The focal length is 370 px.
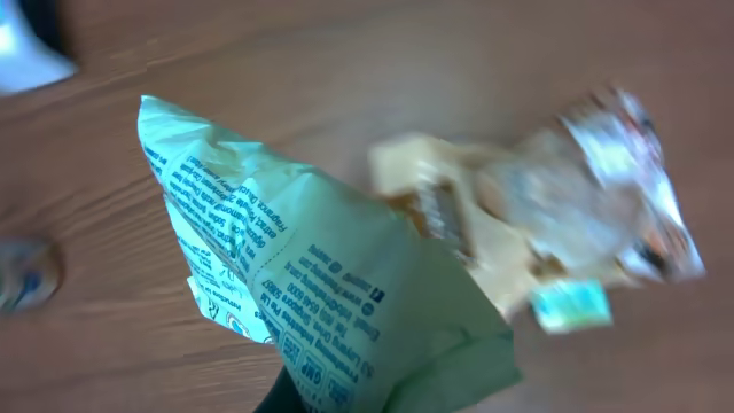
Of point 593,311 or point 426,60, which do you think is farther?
point 426,60

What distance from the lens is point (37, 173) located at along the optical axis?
0.387 meters

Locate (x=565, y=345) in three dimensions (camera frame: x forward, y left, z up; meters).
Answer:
(0.324, -0.178, -0.124)

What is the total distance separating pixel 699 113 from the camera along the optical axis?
30.2 centimetres

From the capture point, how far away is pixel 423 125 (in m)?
0.332

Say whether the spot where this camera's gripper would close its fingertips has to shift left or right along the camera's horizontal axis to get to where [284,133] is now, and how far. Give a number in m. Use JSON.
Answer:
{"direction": "left", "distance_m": 0.074}

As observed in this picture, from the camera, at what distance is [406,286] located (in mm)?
71

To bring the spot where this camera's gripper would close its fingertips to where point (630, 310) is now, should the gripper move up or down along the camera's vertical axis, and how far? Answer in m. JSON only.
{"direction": "down", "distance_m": 0.055}

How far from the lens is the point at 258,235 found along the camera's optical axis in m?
0.081

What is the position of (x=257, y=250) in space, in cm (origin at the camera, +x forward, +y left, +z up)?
(8.0, 2.3, -1.0)

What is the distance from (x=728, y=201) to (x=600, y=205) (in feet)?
0.387

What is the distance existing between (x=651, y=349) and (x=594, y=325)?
5.0cm

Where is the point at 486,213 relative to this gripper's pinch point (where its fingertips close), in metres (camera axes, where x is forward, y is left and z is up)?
(0.191, -0.095, 0.028)

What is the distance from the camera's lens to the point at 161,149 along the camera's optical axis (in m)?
0.100

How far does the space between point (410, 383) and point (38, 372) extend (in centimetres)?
51.4

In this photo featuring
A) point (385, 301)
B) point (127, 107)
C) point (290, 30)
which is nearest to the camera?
point (385, 301)

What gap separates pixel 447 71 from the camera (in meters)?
0.327

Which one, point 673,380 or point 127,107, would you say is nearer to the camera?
point 673,380

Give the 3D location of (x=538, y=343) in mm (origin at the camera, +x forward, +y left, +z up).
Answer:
(328, -155, -123)

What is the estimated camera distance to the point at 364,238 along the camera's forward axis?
76mm

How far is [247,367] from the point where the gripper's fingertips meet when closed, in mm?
321

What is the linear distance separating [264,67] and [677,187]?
0.375 metres

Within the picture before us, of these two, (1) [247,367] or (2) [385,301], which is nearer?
(2) [385,301]

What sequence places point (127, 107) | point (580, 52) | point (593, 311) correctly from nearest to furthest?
point (593, 311) → point (580, 52) → point (127, 107)

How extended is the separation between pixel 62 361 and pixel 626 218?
558 millimetres

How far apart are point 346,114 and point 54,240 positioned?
0.337 meters

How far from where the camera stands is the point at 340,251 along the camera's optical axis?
75mm
